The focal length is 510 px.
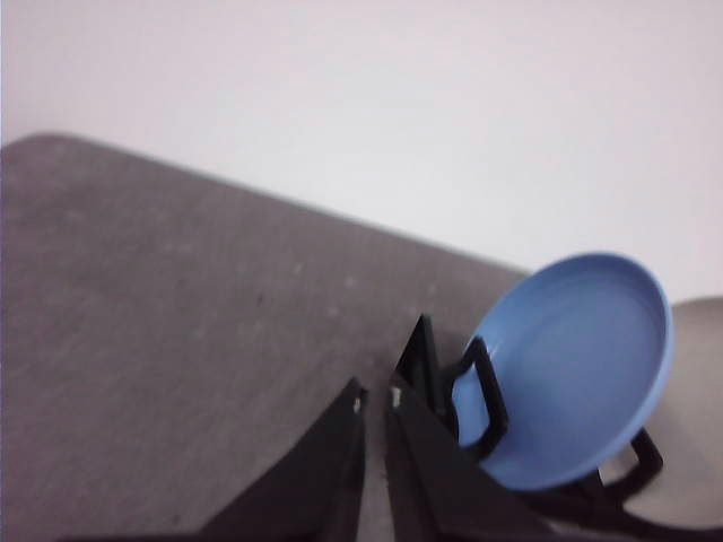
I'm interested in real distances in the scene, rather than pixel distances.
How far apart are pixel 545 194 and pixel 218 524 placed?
29.46 inches

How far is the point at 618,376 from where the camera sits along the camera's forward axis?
35.5 centimetres

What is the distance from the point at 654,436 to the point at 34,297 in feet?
1.736

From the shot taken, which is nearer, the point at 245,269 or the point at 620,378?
the point at 620,378

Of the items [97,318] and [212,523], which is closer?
[212,523]

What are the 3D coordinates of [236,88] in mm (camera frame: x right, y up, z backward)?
(-187, 244, -690)

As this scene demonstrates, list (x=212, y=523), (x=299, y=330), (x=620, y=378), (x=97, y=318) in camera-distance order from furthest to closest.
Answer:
(x=299, y=330) → (x=97, y=318) → (x=620, y=378) → (x=212, y=523)

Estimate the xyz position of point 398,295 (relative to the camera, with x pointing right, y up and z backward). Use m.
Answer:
(0.027, -0.031, -0.631)

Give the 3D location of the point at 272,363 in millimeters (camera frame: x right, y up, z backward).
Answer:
(-91, -81, -450)

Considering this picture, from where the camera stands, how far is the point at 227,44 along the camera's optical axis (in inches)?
26.07

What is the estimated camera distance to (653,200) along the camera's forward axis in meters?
0.750

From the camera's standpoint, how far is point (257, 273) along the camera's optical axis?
1.859 ft

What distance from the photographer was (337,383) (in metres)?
0.455

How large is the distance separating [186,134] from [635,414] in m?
0.652

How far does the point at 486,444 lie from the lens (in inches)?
14.77

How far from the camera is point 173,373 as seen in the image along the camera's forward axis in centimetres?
40.3

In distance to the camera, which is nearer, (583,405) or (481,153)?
(583,405)

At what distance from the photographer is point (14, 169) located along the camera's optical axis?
59.2 centimetres

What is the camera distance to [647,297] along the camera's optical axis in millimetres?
363

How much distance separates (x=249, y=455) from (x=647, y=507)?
0.999 ft

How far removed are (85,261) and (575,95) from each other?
613mm

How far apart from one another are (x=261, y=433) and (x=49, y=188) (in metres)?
0.407

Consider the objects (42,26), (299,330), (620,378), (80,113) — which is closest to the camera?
(620,378)
